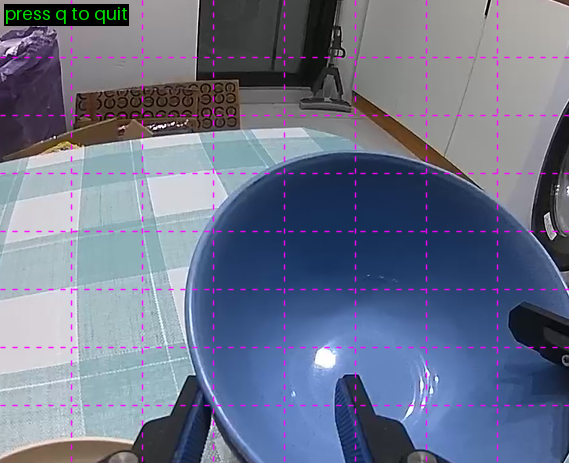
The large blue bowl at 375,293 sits 21.4 cm from the camera.
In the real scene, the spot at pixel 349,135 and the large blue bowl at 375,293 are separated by 163.0 cm, point to point.
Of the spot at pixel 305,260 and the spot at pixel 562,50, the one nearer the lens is the spot at pixel 305,260.
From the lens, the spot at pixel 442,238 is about 20.4 cm away.
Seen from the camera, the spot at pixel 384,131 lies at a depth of 186.1 cm.
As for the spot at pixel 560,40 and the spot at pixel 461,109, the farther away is the spot at pixel 461,109.
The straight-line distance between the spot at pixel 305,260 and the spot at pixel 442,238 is 7.6 cm.
